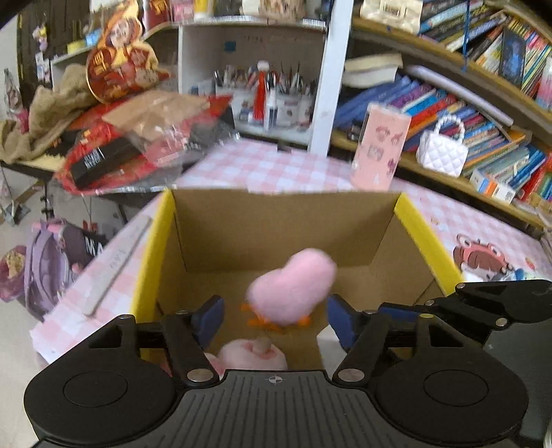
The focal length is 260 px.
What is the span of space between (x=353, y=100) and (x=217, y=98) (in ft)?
1.130

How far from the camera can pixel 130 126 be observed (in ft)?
1.539

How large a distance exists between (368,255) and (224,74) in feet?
2.273

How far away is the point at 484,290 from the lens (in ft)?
0.415

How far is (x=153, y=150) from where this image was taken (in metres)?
0.421

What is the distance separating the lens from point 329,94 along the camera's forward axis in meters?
0.476

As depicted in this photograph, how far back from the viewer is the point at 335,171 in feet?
1.709

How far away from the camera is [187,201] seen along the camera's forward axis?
22.6 centimetres

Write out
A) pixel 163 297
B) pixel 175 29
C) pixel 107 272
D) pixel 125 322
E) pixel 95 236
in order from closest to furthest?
pixel 125 322 < pixel 163 297 < pixel 107 272 < pixel 175 29 < pixel 95 236

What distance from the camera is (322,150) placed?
56.5 cm

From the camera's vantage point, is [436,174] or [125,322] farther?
[436,174]

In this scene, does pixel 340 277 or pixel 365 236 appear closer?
pixel 365 236

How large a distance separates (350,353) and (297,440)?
3.7cm

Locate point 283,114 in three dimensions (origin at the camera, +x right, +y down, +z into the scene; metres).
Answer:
(0.016, -0.338, 0.649)

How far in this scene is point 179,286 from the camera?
0.249 meters

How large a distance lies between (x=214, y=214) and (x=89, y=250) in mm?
913

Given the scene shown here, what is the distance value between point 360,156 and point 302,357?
1.217ft

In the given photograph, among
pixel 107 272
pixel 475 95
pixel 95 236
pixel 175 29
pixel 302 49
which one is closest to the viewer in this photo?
pixel 107 272

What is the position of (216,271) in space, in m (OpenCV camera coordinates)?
(-0.072, 0.039, 0.298)

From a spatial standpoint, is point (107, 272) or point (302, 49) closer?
point (107, 272)

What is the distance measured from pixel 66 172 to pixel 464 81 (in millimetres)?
956

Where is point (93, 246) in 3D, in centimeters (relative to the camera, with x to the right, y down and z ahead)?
(-71.5, 3.0, 81.7)

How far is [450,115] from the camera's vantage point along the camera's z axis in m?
0.454
